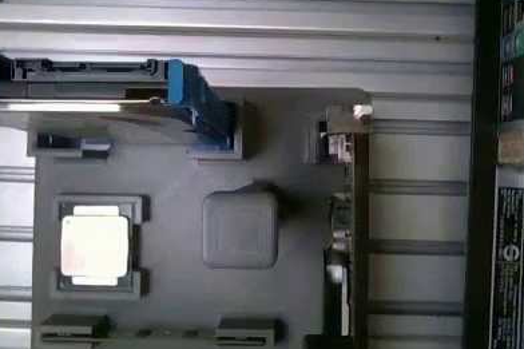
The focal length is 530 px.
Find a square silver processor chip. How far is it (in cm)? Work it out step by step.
Pixel: (94, 240)
Opposite edges: (95, 214), (95, 285)
Span in the image = 285 − 214 = 71 px
Actual span ≈ 4.4 cm
Depth = focal length × actual span ÷ span in the image = 530 × 4.4 ÷ 71 = 32.8 cm
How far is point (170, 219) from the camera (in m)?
0.338
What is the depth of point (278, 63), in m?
0.350
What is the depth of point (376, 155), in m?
0.346
